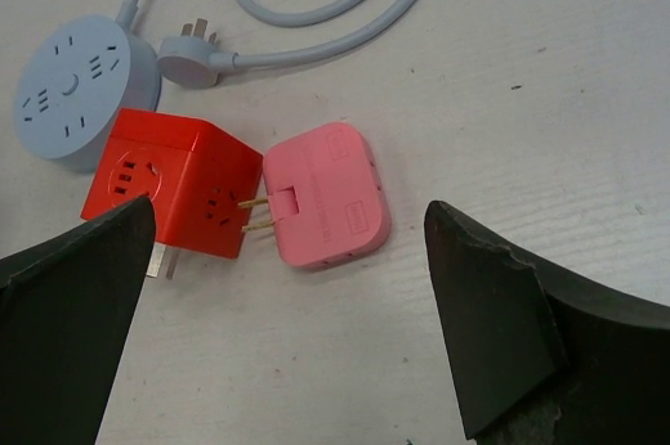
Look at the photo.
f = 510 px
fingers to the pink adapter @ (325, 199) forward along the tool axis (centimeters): 5.4
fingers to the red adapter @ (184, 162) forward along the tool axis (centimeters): 5.9
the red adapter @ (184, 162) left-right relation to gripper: left
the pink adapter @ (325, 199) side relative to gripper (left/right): right
